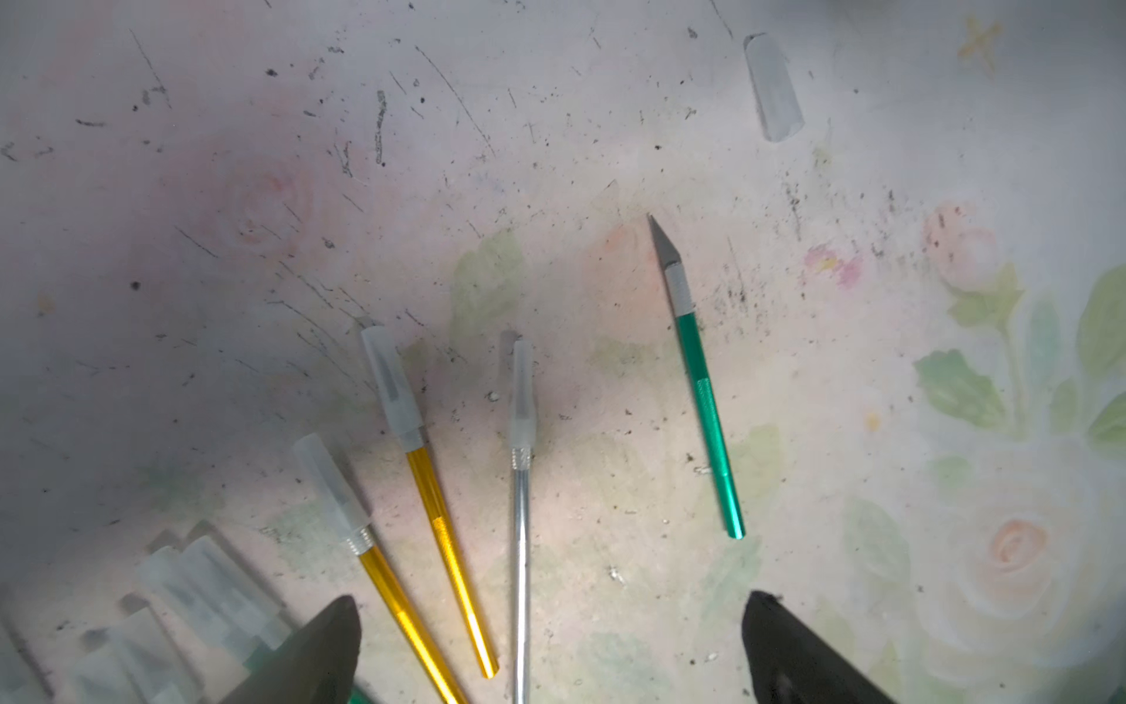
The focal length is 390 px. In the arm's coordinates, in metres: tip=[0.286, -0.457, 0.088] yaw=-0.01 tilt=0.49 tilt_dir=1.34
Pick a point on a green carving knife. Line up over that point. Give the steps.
Green carving knife: pixel (666, 253)
Spot straight below the gripper: (533, 505)
Error right in the image ≈ 0.055 m
Error up in the image ≈ 0.099 m
Image right, in the arm's axes = (cos(yaw), sin(yaw)) = (cos(-0.01), sin(-0.01)) = (1.000, -0.010)
Image up, in the arm's axes = (-sin(yaw), cos(yaw)) = (0.010, 1.000)
Move = error right · image right + error up · image up = 0.055 · (1.000, -0.010) + 0.099 · (0.010, 1.000) = (0.056, 0.098) m
New position = tip + move = (0.286, -0.457) + (0.056, 0.098) = (0.342, -0.359) m
Distance to move = √(0.056² + 0.098²) = 0.113 m
Lined up already (within 0.02 m)? 0.113 ≥ 0.02, so no
